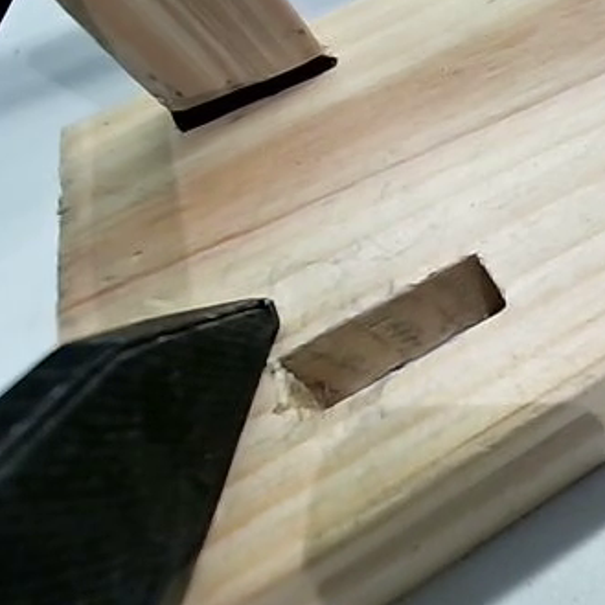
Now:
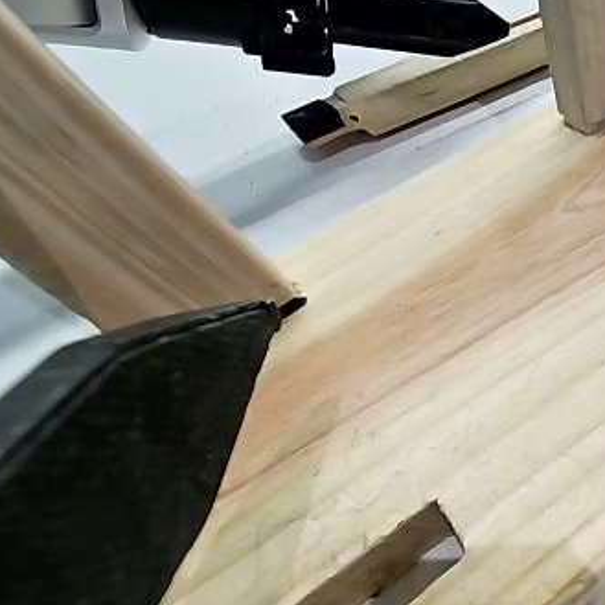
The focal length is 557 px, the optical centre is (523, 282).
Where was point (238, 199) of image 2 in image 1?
hidden
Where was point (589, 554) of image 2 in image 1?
out of view
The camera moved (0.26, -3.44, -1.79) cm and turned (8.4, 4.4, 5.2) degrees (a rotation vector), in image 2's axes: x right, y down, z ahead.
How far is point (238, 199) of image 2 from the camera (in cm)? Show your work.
Match in image 1: hidden, so can't triangulate
Depth ≈ 28.3 cm
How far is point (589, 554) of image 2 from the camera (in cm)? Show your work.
Match in image 1: out of view, so can't triangulate
Depth ≈ 10.4 cm
